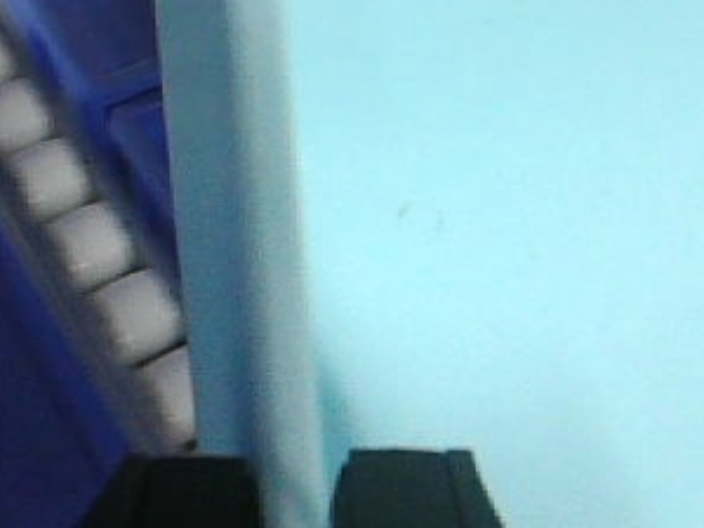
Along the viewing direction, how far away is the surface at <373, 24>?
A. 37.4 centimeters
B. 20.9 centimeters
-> B.
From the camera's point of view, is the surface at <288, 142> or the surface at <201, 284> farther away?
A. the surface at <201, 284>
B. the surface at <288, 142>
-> A.
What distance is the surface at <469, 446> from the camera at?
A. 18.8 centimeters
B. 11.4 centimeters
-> A.
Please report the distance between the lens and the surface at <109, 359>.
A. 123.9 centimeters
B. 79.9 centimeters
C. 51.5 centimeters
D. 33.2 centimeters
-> C.
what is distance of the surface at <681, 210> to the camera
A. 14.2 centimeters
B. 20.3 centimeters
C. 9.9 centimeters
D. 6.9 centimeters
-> B.
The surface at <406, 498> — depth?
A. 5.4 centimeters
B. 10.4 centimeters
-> B.
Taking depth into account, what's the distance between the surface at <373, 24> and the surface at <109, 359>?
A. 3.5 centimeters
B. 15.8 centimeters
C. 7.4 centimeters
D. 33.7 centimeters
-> D.
